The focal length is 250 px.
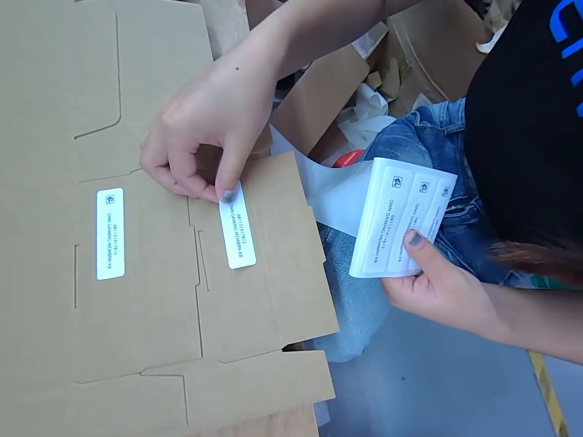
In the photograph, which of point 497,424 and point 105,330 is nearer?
point 105,330

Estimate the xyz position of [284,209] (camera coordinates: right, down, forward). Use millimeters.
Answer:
(-6, -8, 214)

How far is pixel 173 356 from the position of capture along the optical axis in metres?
0.187

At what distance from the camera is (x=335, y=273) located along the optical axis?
268 millimetres

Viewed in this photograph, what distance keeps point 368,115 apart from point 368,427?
134.8 cm

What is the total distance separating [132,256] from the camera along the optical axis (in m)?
0.202

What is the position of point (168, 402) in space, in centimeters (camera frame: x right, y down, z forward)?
(-9.1, 13.6, 18.1)

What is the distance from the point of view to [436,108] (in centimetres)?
39.5

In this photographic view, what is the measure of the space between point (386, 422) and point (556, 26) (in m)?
1.444

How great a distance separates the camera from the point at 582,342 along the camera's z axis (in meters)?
0.224

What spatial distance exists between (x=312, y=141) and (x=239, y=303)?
591 millimetres

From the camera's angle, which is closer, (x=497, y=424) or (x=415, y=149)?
(x=415, y=149)

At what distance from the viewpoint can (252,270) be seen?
0.201 metres

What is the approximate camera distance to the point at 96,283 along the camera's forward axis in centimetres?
19.7

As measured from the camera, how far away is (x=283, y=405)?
0.182m

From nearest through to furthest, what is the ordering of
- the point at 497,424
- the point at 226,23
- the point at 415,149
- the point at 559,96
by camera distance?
the point at 559,96 → the point at 226,23 → the point at 415,149 → the point at 497,424

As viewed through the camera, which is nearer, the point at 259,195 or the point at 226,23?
the point at 259,195

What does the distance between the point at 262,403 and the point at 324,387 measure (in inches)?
1.87

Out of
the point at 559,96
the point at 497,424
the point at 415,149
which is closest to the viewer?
the point at 559,96

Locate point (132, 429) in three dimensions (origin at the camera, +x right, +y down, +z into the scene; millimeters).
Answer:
(-116, 155, 179)

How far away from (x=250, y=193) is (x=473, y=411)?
5.294ft

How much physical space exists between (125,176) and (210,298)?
0.132 m

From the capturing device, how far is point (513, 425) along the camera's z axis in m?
1.119
